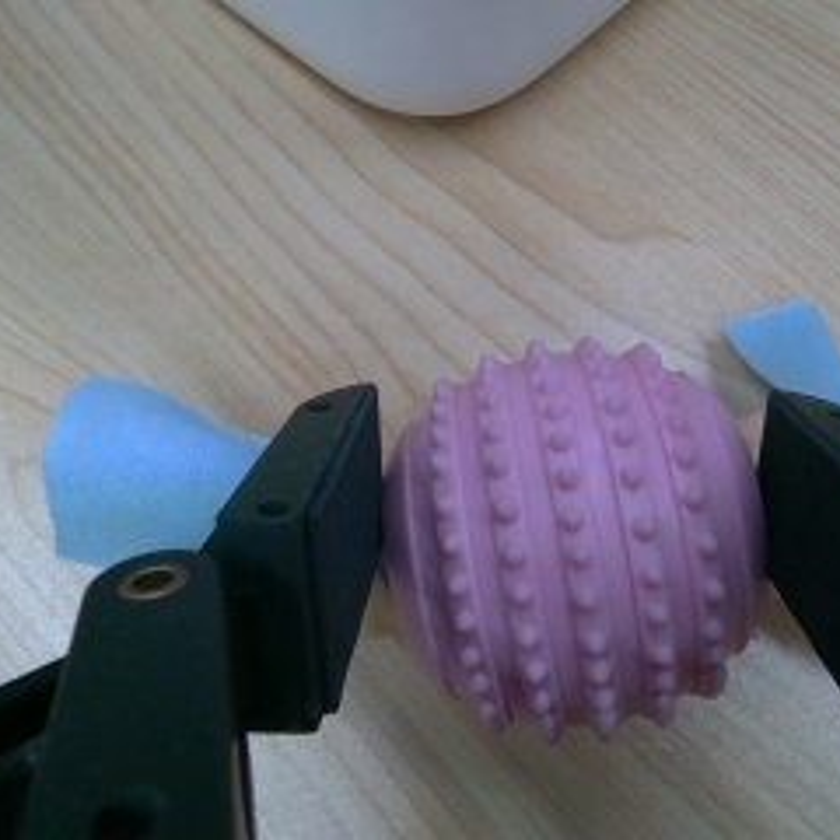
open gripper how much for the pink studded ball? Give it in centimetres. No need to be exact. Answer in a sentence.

The pink studded ball has a width of 5 centimetres.

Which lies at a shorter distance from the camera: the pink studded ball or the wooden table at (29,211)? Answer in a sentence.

Comparing the pink studded ball and the wooden table, the smaller distance from the camera belongs to the pink studded ball.

